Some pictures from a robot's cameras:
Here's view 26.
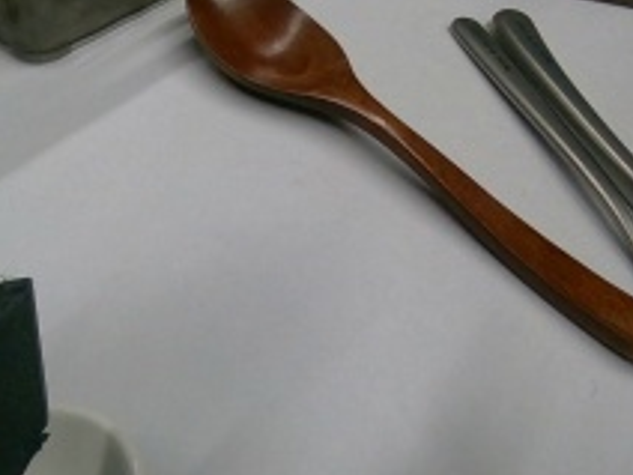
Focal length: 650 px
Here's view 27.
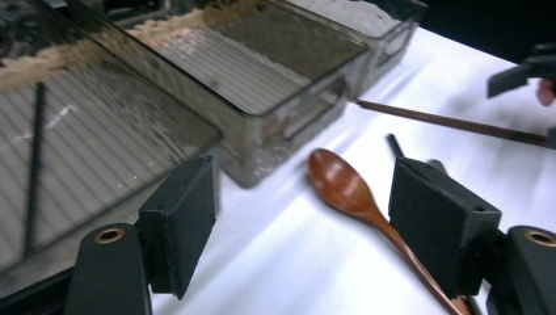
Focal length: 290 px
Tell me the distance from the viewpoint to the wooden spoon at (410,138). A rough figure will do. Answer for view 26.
From the lens, the wooden spoon at (410,138) is about 7 in away.
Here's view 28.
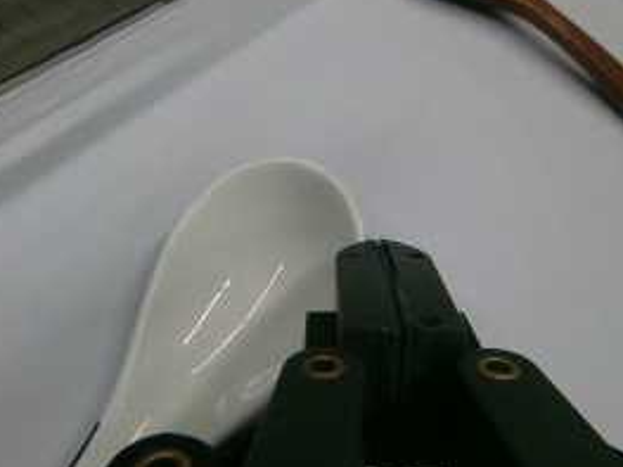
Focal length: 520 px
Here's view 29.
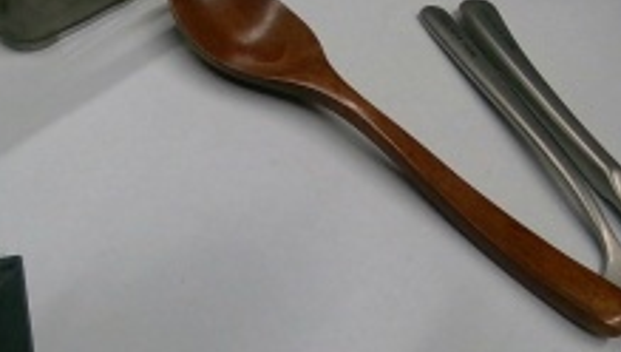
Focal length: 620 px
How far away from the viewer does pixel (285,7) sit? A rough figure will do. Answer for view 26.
The scene depth at pixel (285,7) is 9 in.
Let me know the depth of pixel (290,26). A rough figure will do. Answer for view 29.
Pixel (290,26) appears at a camera distance of 9 in.
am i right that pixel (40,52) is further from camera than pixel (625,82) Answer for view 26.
No
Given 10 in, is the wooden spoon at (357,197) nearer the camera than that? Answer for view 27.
Yes
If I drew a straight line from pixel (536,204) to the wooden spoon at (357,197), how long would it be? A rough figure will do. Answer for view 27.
From pixel (536,204) to the wooden spoon at (357,197) it is 7 in.
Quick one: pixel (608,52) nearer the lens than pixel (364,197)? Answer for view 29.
No
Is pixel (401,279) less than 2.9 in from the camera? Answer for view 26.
No
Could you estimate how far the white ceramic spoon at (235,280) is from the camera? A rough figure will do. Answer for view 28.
Measured from the camera, the white ceramic spoon at (235,280) is 4 in away.
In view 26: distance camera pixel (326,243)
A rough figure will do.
The depth of pixel (326,243) is 7 in.
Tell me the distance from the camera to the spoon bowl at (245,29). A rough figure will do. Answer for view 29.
The depth of the spoon bowl at (245,29) is 8 in.
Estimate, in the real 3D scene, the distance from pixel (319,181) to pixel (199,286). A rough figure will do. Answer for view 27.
Measured in 3D, the distance from pixel (319,181) to pixel (199,286) is 4 in.
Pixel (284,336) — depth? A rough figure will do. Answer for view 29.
The camera sees pixel (284,336) at a depth of 6 in.
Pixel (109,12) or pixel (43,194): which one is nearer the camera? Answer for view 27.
Measured from the camera, the closer of pixel (109,12) and pixel (43,194) is pixel (43,194).
